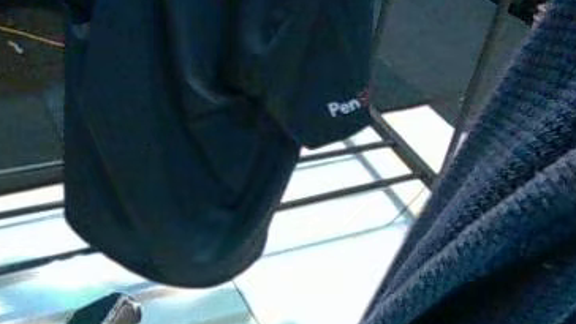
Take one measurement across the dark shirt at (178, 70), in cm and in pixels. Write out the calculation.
True size ≈ 34.0 cm
Edges: (65, 70), (369, 70)
Size in pixels = 369 - 65 = 304 px
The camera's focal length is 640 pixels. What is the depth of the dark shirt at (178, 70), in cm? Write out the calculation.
Depth = focal length * true size / size in pixels = 640 * 34.0 / 304 = 71.6 cm
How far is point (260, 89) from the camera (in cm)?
67.2
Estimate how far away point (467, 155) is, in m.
0.083
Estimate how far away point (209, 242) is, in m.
0.816
